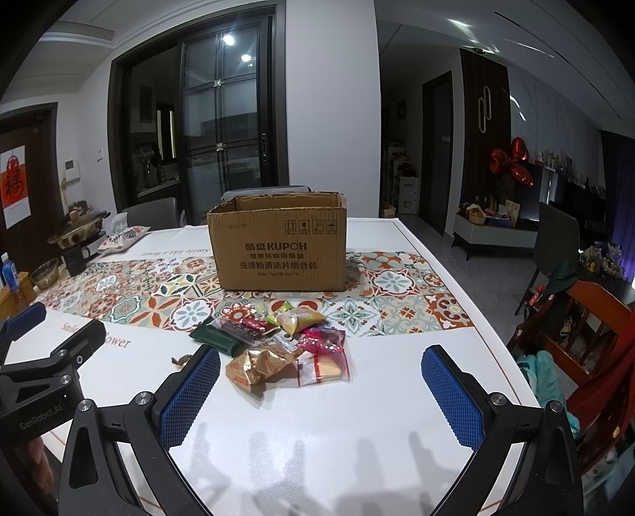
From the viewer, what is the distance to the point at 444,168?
256.1 cm

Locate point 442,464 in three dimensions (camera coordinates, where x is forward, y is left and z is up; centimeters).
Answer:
(16.2, -11.8, -18.6)

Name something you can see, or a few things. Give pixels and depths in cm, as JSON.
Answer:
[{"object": "open cardboard box", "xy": [278, 246], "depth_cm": 38.9}, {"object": "table", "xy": [397, 416], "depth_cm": 22.0}]

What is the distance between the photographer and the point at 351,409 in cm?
23.3

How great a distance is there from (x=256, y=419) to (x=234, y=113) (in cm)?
176.8

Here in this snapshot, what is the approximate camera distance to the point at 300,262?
0.402 m

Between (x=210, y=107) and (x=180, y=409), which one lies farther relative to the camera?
(x=210, y=107)

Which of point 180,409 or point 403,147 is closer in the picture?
point 180,409

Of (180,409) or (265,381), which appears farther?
(265,381)

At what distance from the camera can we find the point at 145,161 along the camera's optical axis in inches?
89.67

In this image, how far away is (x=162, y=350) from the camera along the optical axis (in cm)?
29.8

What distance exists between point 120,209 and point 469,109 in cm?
342.4

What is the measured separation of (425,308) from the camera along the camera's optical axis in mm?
381

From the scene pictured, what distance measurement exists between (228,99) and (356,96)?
871 mm

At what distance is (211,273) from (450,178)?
2824 millimetres

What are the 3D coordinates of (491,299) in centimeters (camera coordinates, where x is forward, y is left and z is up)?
(154.9, -131.7, -20.1)

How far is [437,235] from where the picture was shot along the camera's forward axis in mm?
2759

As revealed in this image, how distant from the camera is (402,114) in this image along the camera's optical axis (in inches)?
132.87
